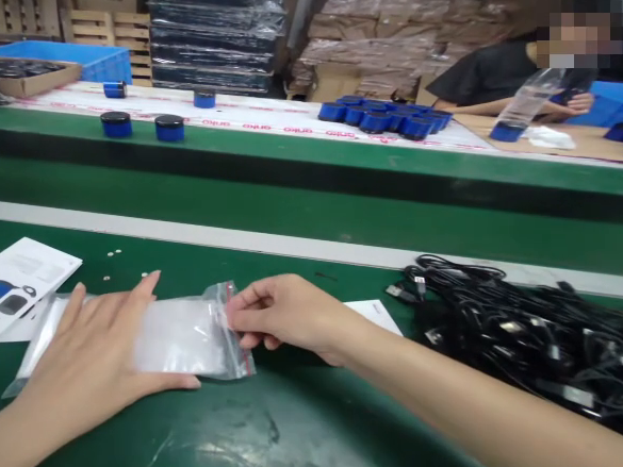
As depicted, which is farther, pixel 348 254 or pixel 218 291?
pixel 348 254

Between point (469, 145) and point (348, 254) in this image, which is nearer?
point (348, 254)

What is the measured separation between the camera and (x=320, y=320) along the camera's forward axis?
244 millimetres

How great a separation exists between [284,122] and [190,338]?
2.235ft

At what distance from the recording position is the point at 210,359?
27.7 centimetres

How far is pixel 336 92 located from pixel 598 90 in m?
1.887

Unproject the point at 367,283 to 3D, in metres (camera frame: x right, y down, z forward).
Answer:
(0.056, 0.070, 0.415)

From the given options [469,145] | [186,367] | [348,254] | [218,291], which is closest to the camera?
[186,367]

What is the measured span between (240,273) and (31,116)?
2.326 ft

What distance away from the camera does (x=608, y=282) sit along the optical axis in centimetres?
53.5

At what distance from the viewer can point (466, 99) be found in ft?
3.876

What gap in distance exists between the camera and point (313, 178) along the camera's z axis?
1.894 feet

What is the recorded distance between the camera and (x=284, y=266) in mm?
411

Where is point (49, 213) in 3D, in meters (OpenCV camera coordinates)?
(-0.338, -0.028, 0.369)

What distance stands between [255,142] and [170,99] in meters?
0.353

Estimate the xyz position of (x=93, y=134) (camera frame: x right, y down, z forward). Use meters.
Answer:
(-0.454, -0.273, 0.588)

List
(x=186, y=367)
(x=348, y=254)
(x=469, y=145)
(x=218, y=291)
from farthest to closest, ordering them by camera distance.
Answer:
(x=469, y=145) → (x=348, y=254) → (x=218, y=291) → (x=186, y=367)

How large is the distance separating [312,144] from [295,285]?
1.775ft

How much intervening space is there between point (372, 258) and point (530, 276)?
19.3 centimetres

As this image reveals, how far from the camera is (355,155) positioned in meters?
0.708

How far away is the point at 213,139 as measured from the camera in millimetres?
663

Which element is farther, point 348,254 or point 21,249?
point 348,254

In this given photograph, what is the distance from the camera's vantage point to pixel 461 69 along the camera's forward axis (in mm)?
1138
